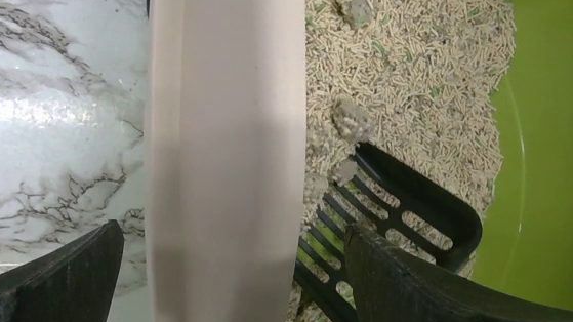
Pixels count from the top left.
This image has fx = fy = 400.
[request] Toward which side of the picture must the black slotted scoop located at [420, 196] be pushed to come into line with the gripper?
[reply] left
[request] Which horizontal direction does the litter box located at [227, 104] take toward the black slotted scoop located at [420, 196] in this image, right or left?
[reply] right
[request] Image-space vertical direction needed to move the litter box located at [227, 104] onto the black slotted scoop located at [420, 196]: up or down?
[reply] down
